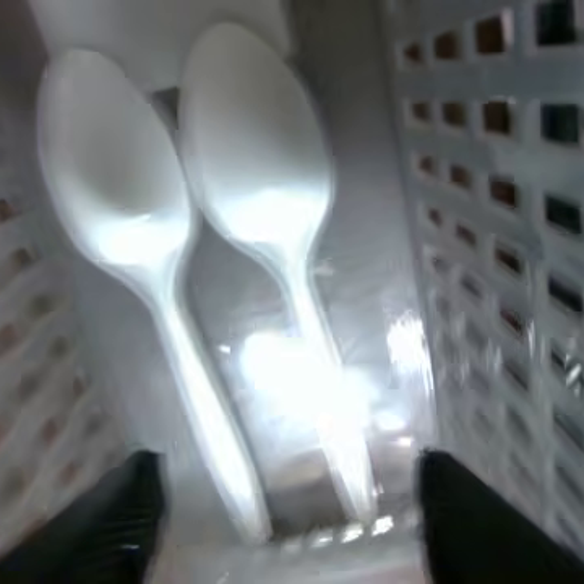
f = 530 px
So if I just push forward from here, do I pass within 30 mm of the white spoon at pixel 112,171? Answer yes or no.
No.
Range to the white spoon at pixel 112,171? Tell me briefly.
150 mm or so.
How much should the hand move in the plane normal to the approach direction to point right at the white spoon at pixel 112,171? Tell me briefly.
Go 48 mm left and 37 mm up.
